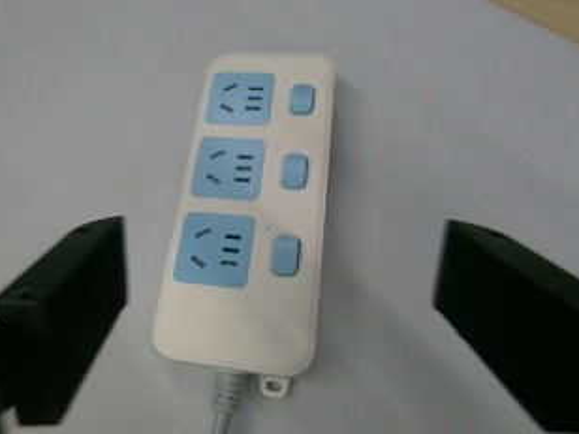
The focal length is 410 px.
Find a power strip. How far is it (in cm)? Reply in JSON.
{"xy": [235, 318], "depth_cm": 17.5}
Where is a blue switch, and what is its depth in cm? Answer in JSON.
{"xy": [286, 250], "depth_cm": 18.2}
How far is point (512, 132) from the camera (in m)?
0.217
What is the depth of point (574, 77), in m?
0.223
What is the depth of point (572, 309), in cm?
6.3
